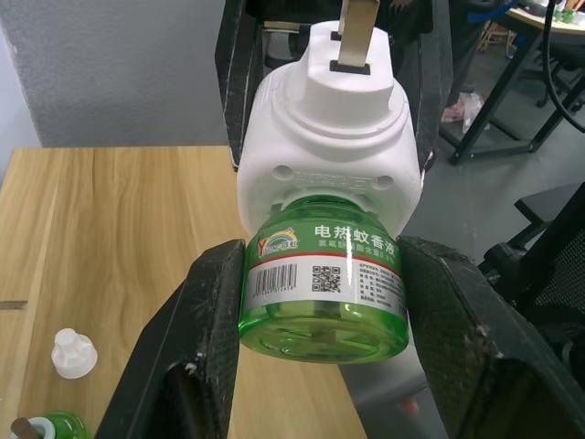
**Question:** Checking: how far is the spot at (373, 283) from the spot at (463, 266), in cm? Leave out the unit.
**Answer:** 1.9

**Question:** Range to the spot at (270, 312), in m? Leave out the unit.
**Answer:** 0.076

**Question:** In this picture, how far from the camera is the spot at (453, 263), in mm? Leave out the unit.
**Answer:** 72

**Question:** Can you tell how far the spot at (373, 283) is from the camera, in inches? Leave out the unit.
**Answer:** 3.1

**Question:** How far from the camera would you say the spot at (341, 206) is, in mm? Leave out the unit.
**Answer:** 90

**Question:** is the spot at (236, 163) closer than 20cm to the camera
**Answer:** Yes.

